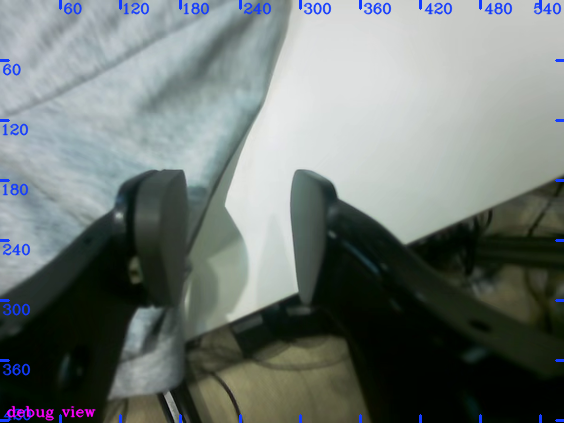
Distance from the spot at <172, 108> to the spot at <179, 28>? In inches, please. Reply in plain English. Around 1.5 in.
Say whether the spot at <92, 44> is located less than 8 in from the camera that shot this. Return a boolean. True
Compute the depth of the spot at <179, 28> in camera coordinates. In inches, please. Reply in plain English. About 5.8 in.
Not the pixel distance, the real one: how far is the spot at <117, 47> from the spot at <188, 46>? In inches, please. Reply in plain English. About 1.4 in apart.
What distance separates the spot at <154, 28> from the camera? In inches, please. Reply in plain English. Its depth is about 5.8 in.
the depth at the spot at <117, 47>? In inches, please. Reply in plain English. Depth: 5.8 in.
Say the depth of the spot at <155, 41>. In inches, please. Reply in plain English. I'd say 5.8 in.
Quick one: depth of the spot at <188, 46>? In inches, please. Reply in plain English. Close to 5.6 in.
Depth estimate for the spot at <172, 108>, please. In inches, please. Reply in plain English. 5.8 in from the camera.
